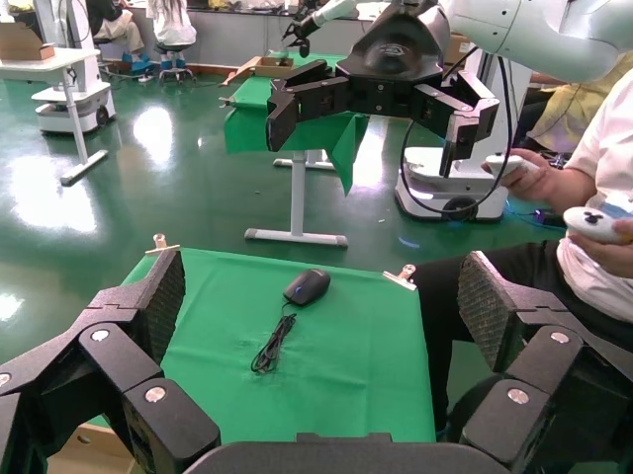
From the lens, the mouse at pixel (308, 285) is about 0.8 meters away.
From the lens, the point at (227, 198) is about 2.6 meters away.
From the lens, the point at (186, 174) is about 2.8 meters away.
